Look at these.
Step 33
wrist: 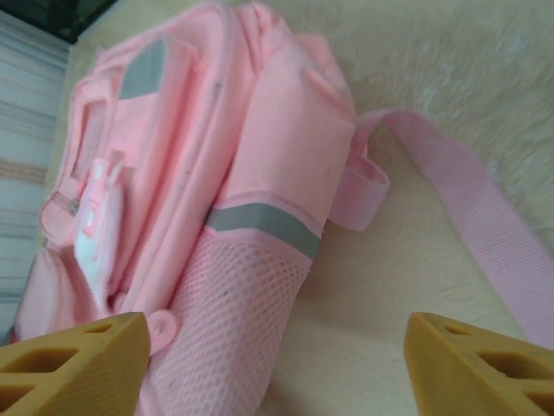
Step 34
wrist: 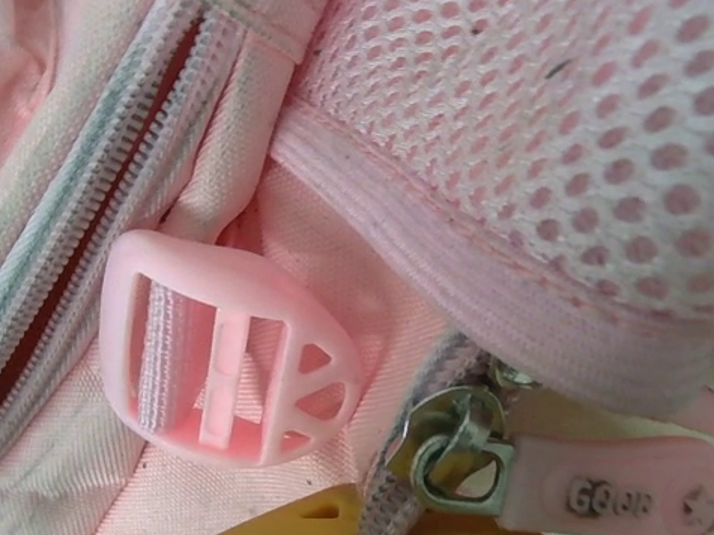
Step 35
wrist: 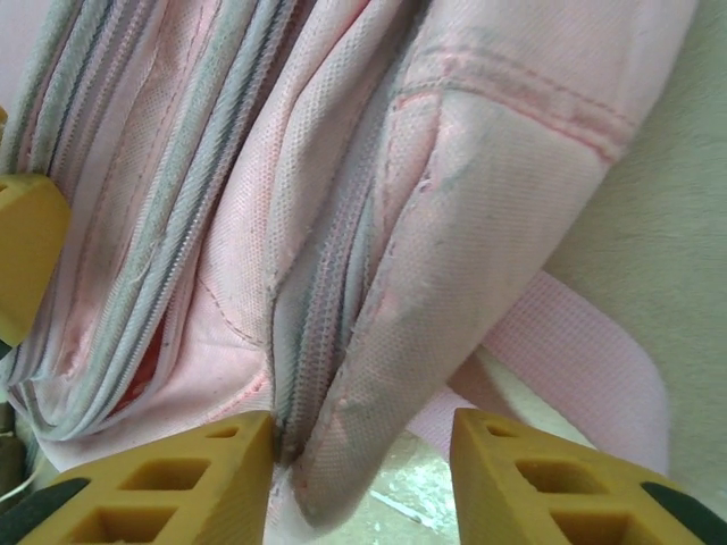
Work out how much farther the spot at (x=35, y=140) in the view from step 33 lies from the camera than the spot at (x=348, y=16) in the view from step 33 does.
Estimated 41.9 centimeters.
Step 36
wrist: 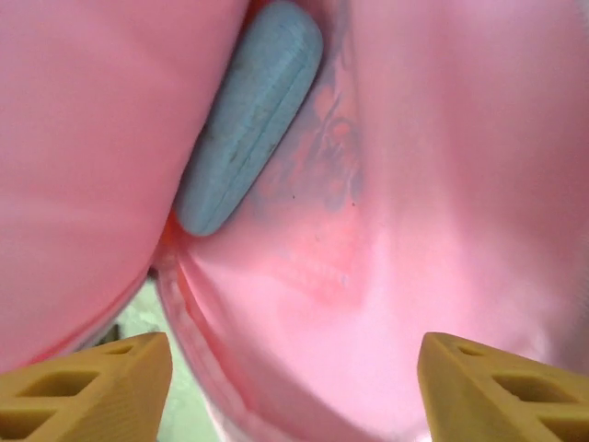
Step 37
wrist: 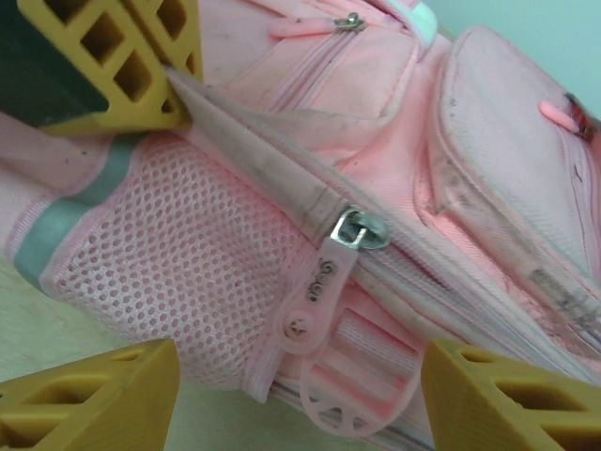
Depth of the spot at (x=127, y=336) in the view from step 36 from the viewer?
Depth: 48.9 centimeters.
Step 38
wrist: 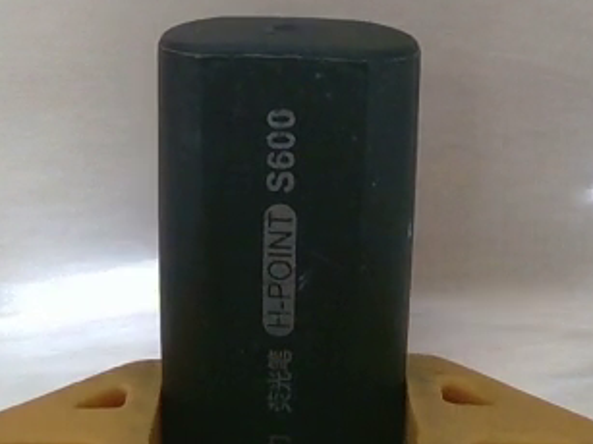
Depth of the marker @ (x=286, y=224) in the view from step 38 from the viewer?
Depth: 7.4 centimeters.
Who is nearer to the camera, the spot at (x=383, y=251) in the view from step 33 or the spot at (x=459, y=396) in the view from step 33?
Looks like the spot at (x=459, y=396) in the view from step 33.
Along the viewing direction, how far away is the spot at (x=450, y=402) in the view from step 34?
Close to 6.7 centimeters.
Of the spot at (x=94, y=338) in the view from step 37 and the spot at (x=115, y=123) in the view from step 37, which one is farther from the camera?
The spot at (x=94, y=338) in the view from step 37 is more distant.
